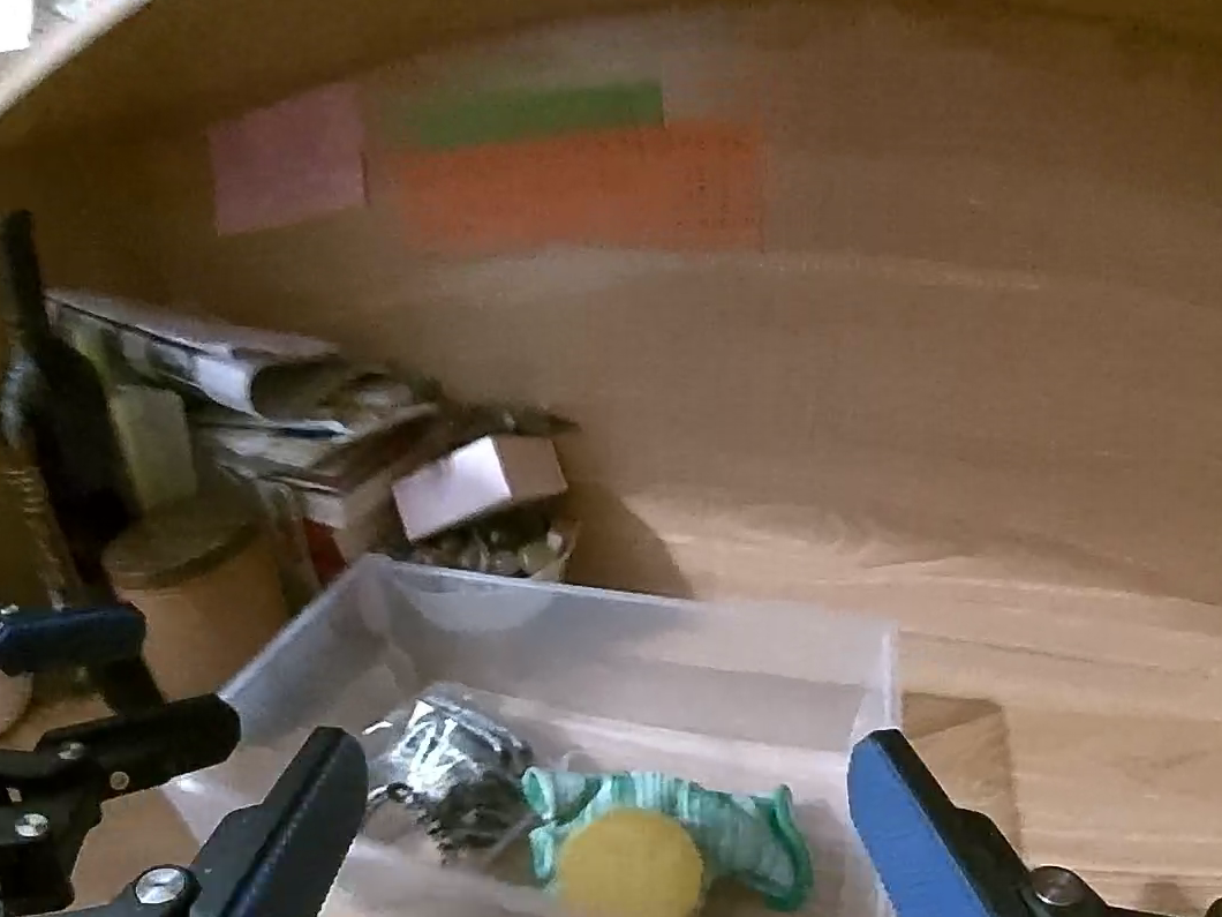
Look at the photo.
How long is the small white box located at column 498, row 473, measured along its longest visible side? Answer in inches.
Around 3.7in, longest side.
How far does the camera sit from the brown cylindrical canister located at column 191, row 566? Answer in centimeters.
It's roughly 27.9cm from the lens.
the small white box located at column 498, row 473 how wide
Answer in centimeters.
Roughly 3.7cm.
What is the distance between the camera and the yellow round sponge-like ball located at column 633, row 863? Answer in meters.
The camera is 0.211m from the yellow round sponge-like ball located at column 633, row 863.
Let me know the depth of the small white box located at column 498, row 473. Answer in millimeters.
Its depth is about 352mm.
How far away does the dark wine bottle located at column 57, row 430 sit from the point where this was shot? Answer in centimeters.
Its depth is about 27.2cm.
